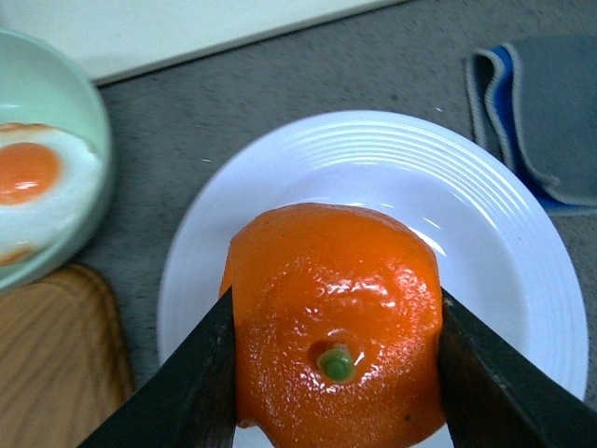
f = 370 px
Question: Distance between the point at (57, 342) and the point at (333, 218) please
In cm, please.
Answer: 16.9 centimetres

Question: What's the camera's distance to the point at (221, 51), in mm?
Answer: 256 millimetres

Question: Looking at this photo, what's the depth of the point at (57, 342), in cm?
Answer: 18.4 centimetres

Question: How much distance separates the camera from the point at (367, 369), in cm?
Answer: 8.0 centimetres

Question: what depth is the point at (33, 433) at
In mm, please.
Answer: 172 millimetres

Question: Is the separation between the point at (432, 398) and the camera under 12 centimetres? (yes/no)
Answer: Yes

